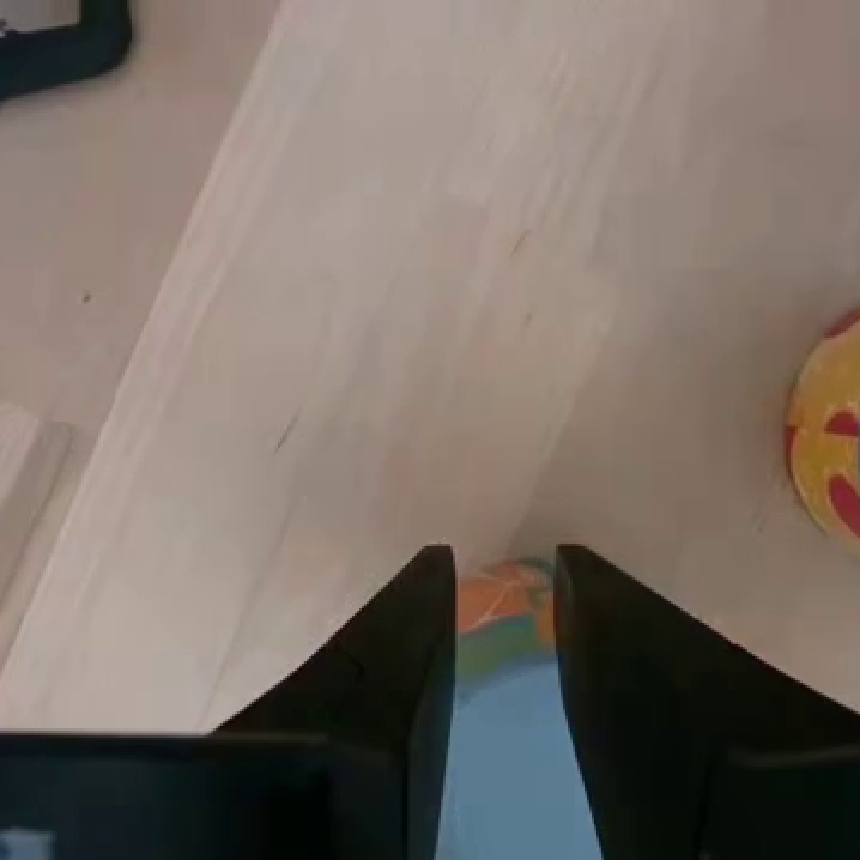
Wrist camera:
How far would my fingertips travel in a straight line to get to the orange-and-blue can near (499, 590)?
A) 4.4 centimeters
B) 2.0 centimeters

A)

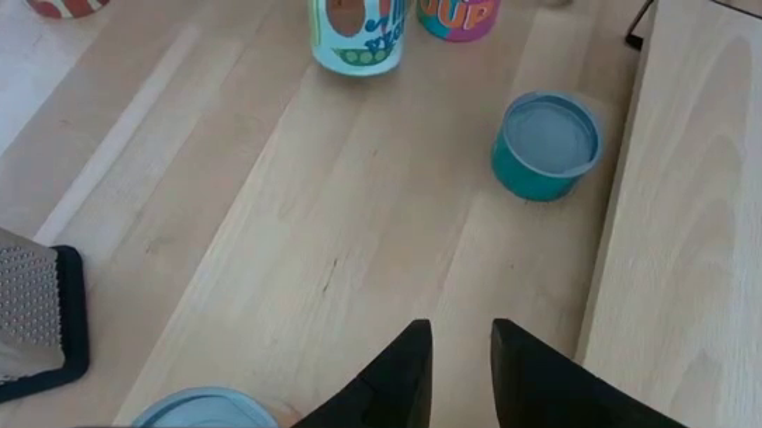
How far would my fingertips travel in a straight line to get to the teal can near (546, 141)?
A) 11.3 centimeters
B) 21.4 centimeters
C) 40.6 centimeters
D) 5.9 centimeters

B)

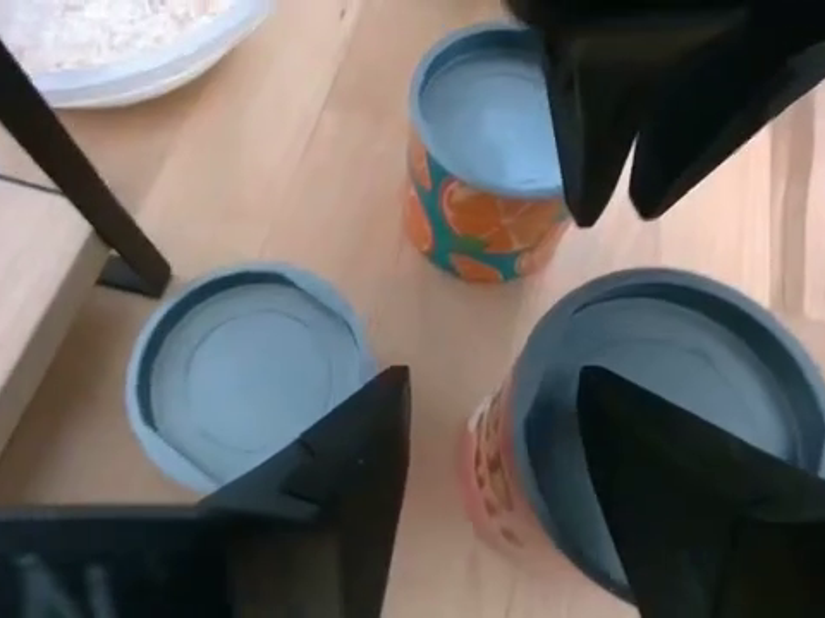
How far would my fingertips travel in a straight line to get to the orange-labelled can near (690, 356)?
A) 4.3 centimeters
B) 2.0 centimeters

A)

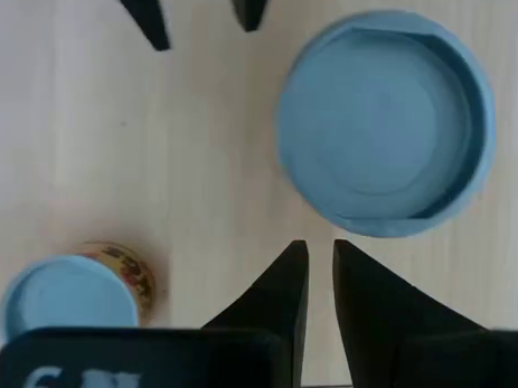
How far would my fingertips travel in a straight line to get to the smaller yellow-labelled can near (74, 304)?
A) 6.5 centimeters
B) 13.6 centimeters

B)

